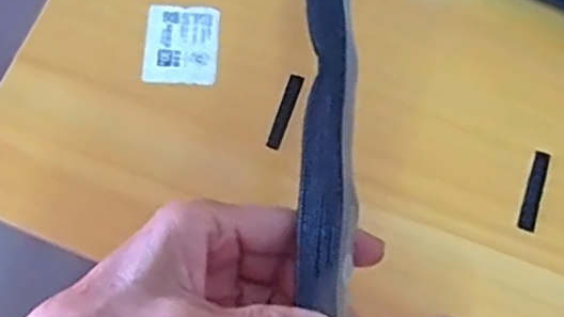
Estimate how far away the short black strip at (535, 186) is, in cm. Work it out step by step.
Edge pixels: (542, 151), (524, 230)
Real size ≈ 5.1 cm
Size in the image = √((542 - 524)² + (230 - 151)²) = 81 px
Focal length ≈ 730 px
Distance from the camera = focal length · real size / size in the image = 730 · 5.1 / 81 = 46.0 cm
